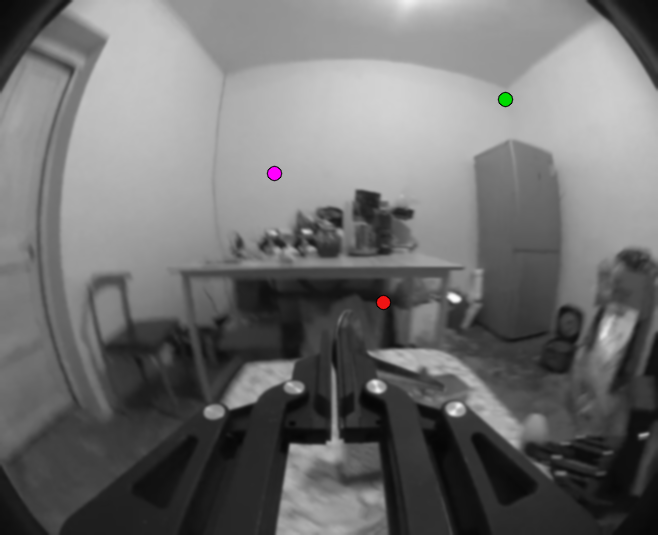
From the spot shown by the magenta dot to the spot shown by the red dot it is 1.54 metres.
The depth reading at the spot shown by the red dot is 1.57 metres.
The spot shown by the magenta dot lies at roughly 2.19 metres from the camera.
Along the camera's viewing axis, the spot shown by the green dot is 1.85 metres out.
